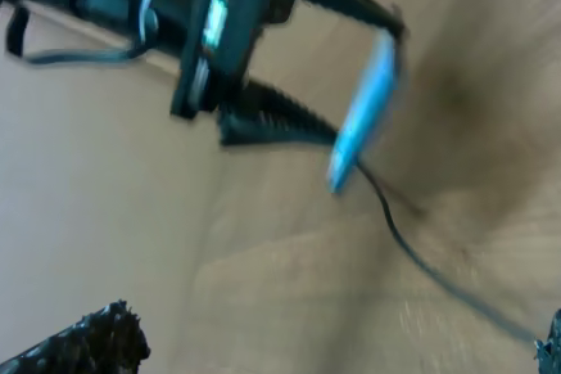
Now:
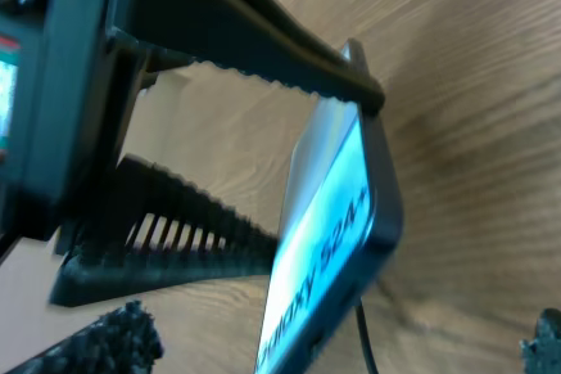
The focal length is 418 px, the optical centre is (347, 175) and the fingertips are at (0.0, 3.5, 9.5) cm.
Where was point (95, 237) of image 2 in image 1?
[239, 112]
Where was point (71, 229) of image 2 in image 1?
[225, 106]
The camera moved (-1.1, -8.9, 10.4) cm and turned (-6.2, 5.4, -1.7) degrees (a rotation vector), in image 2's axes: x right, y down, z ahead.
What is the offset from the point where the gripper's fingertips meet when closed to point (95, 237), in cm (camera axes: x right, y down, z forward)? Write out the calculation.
In image 1: (239, 112)
Lens distortion: small
Without the rotation = (239, 112) rotated by (6.2, -5.4, 1.7) degrees = (195, 58)
Shift in y = 58 - 237 = -179 px
Pixels from centre = 58 - 175 = -117 px
Depth = (focal length * move down - pixels from centre * move ahead) / shift = (418 * (-8.9) - (-117) * 10.4) / (-179) = (-3720.2 - (-1216.8)) / (-179) = -2503.4 / (-179) = 14.0 cm
Right of the camera = (x - centre x) * depth / focal length = (95 - 347) * 14.0 / 418 = -8.4 cm
Down from the camera = (y - centre y) * depth / focal length = (237 - 175) * 14.0 / 418 = 2.1 cm
From the fingertips = (right, down, depth) - fingertips = (-8.4, 2.1, 14.0) - (0.0, 3.5, 9.5) = (-8.4, -1.4, 4.5) cm
Is that point where the fingertips would close? no
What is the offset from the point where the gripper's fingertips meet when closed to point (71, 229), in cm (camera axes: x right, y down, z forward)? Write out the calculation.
In image 1: (225, 106)
Lens distortion: small
Without the rotation = (225, 106) rotated by (6.2, -5.4, 1.7) degrees = (180, 51)
Shift in y = 51 - 229 = -178 px
Pixels from centre = 51 - 175 = -124 px
Depth = (focal length * move down - pixels from centre * move ahead) / shift = (418 * (-8.9) - (-124) * 10.4) / (-178) = (-3720.2 - (-1289.6)) / (-178) = -2430.6 / (-178) = 13.7 cm
Right of the camera ≈ -9.2 cm
Down from the camera ≈ 1.8 cm
From the fingertips = (right, down, depth) - fingertips = (-9.2, 1.8, 13.7) - (0.0, 3.5, 9.5) = (-9.2, -1.7, 4.2) cm
Is that point where the fingertips would close? no
